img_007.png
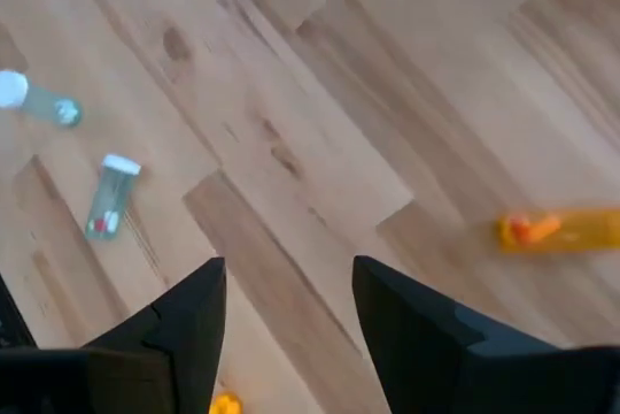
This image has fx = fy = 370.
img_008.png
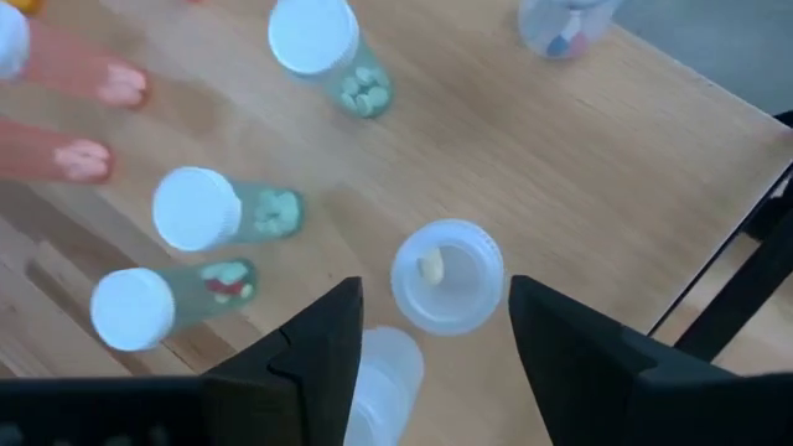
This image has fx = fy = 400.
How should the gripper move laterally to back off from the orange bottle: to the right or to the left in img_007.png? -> left
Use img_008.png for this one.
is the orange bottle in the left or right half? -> left
